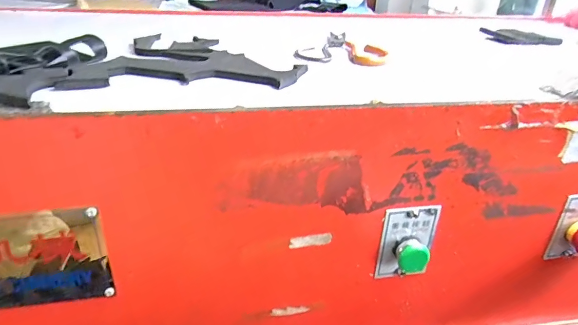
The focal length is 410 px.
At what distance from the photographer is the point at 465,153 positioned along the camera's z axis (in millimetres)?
388

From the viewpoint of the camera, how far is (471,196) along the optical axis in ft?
1.364

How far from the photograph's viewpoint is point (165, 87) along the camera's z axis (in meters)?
0.398

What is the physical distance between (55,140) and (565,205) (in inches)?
19.89

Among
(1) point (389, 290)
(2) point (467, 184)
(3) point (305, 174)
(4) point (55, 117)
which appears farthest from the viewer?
(1) point (389, 290)

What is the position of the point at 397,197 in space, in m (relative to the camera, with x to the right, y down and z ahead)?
(0.107, 0.034, 0.401)

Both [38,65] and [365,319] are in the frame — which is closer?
[38,65]

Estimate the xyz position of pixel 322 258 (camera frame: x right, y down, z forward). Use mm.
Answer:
(36, 103, 439)

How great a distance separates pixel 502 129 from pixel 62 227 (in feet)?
1.323

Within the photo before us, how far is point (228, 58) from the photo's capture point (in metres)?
0.466

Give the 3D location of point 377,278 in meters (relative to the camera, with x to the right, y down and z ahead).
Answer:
(0.098, 0.128, 0.450)

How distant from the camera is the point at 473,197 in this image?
16.41 inches

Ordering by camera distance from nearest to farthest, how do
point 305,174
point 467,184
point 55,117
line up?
point 55,117 → point 305,174 → point 467,184

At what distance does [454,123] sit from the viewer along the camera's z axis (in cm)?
36.9

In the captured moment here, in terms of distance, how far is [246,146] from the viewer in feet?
1.131

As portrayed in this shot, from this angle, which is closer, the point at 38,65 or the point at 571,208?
the point at 38,65

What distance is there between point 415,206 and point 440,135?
7.9cm

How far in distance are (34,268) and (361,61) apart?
1.328ft

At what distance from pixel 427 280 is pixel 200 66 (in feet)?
1.150

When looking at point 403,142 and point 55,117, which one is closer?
point 55,117

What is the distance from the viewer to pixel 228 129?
1.091 ft

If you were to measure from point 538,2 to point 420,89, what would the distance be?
209.0cm

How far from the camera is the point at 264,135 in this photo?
34.3cm
